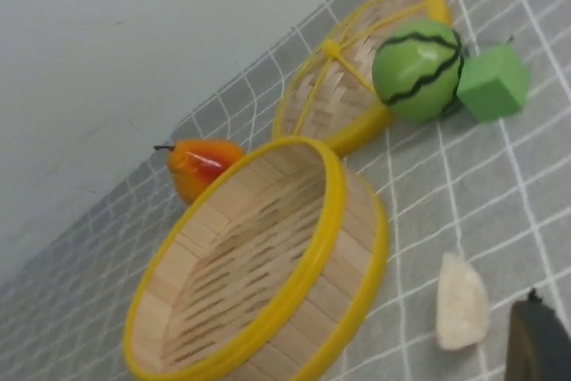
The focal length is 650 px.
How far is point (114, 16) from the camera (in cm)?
81.2
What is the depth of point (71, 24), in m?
0.817
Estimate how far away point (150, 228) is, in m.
0.801
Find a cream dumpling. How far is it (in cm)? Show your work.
Pixel: (460, 304)
Endpoints: (436, 301), (489, 303)
Apparent size = √((489 - 436)² + (303 - 301)²) = 53 px
Actual size ≈ 3.2 cm
Distance from the camera = focal length × actual size / apparent size = 650 × 3.2 / 53 = 39.2 cm
